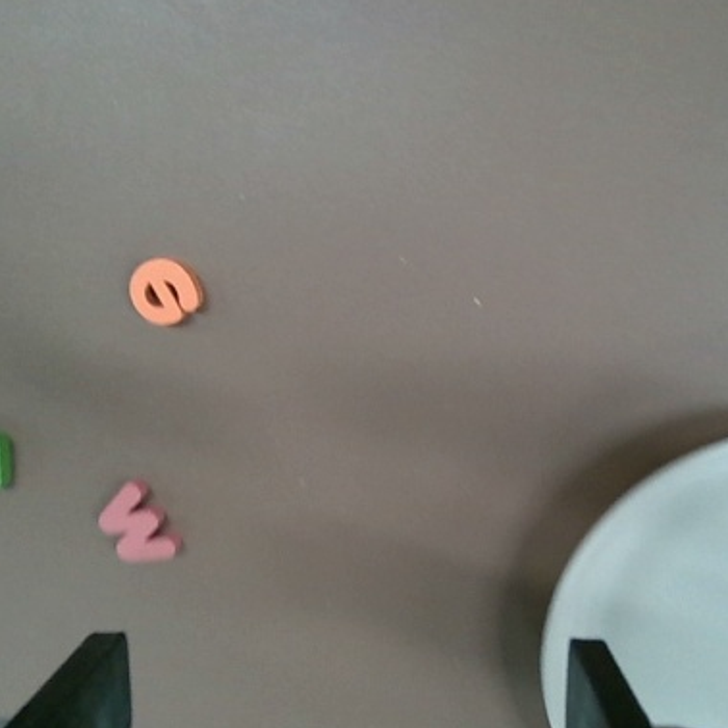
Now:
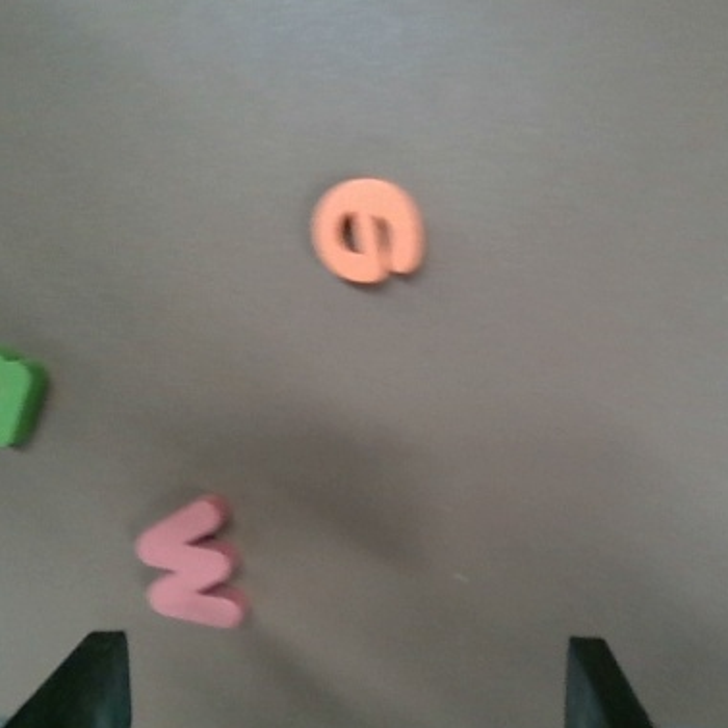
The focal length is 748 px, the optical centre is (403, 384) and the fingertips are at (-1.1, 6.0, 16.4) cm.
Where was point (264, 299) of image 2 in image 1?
[121, 350]
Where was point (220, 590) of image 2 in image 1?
[159, 535]
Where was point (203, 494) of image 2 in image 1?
[128, 479]
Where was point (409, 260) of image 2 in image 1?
[195, 302]
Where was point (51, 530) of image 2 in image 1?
[46, 531]
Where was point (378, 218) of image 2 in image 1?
[168, 282]
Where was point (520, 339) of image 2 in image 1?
[283, 327]
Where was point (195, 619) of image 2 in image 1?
[150, 558]
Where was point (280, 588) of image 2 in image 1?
[195, 522]
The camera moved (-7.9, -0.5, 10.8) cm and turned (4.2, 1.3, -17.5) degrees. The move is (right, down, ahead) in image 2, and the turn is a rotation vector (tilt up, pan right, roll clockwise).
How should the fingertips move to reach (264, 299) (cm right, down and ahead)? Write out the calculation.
Match in image 1: (121, 350)
Lens distortion: small
With the camera's turn undone = (121, 350) rotated by (-4.2, -1.3, 17.5) degrees = (118, 318)
Parallax in x = 118 - 264 = -146 px
Pixels from centre = 118 - 403 = -285 px
Depth = (focal length × move right - pixels from centre × move ahead) / parallax = (748 × (-7.9) - (-285) × 10.8) / (-146) = (-5909.2 - (-3078)) / (-146) = -2831.2 / (-146) = 19.4 cm
Right of the camera = (x - centre x) × depth / focal length = (264 - 403) × 19.4 / 748 = -3.6 cm
Down from the camera = (y - centre y) × depth / focal length = (299 - 384) × 19.4 / 748 = -2.2 cm
From the fingertips = (right, down, depth) - fingertips = (-3.6, -2.2, 19.4) - (-1.1, 6.0, 16.4) = (-2.5, -8.2, 3.0) cm
Between the fingers? no
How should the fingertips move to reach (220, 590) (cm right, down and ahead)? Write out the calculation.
Match in image 1: (159, 535)
Lens distortion: small
With the camera's turn undone = (159, 535) rotated by (-4.2, -1.3, 17.5) degrees = (93, 508)
Parallax in x = 93 - 220 = -127 px
Pixels from centre = 93 - 403 = -310 px
Depth = (focal length × move right - pixels from centre × move ahead) / parallax = (748 × (-7.9) - (-310) × 10.8) / (-127) = (-5909.2 - (-3348)) / (-127) = -2561.2 / (-127) = 20.2 cm
Right of the camera = (x - centre x) × depth / focal length = (220 - 403) × 20.2 / 748 = -4.9 cm
Down from the camera = (y - centre y) × depth / focal length = (590 - 384) × 20.2 / 748 = 5.6 cm
From the fingertips = (right, down, depth) - fingertips = (-4.9, 5.6, 20.2) - (-1.1, 6.0, 16.4) = (-3.8, -0.4, 3.8) cm
Between the fingers? no
